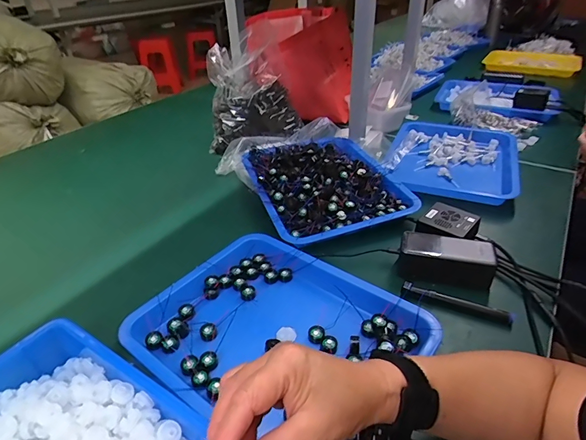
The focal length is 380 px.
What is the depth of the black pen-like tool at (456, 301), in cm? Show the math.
Edge pixels: (402, 285), (512, 320)
Real size across the view ~ 15.7 cm
Apparent size = sqrt((512 - 402)**2 + (320 - 285)**2) = 115 px
Distance = focal length * real size / apparent size = 380 * 15.7 / 115 = 51.9 cm
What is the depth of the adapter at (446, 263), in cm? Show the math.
Edge pixels: (399, 254), (496, 267)
Real size across the view ~ 14.4 cm
Apparent size = sqrt((496 - 399)**2 + (267 - 254)**2) = 98 px
Distance = focal length * real size / apparent size = 380 * 14.4 / 98 = 55.8 cm
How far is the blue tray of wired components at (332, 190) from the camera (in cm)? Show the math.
Edge pixels: (279, 235), (416, 196)
Real size across the view ~ 27.9 cm
Apparent size = sqrt((416 - 279)**2 + (235 - 196)**2) = 142 px
Distance = focal length * real size / apparent size = 380 * 27.9 / 142 = 74.7 cm
